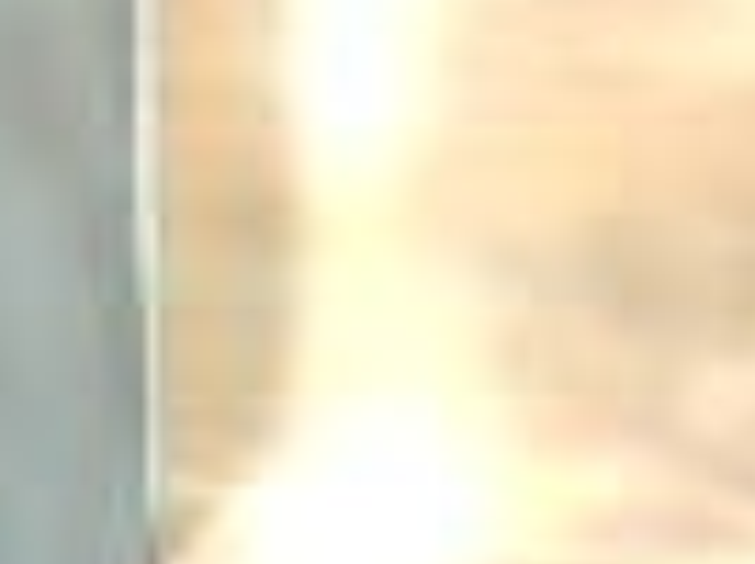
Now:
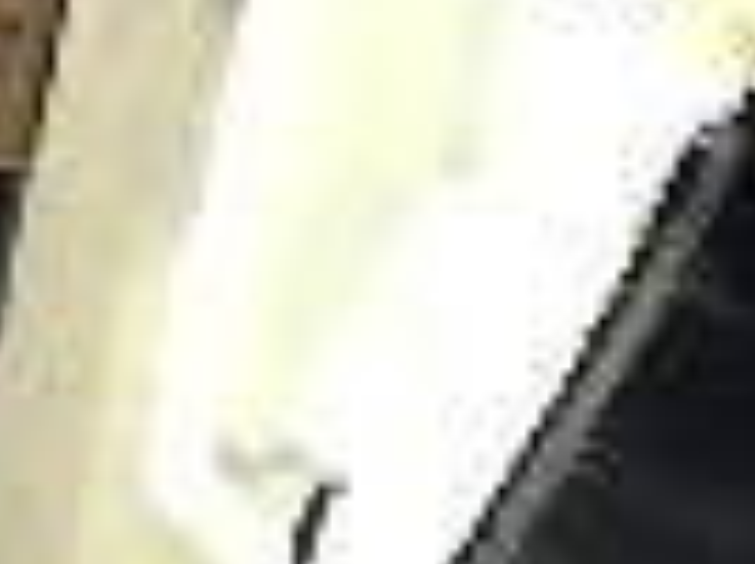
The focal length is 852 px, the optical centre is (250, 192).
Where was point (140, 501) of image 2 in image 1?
out of view
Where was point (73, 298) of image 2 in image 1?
out of view
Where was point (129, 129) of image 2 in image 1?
out of view
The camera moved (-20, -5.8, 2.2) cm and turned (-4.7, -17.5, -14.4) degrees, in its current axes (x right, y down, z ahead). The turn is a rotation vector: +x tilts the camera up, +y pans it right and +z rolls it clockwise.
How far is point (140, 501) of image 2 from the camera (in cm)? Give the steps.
In image 1: out of view, so can't triangulate
Depth: about 195.3 cm
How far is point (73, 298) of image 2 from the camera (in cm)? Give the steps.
In image 1: out of view, so can't triangulate
Depth: about 223.1 cm
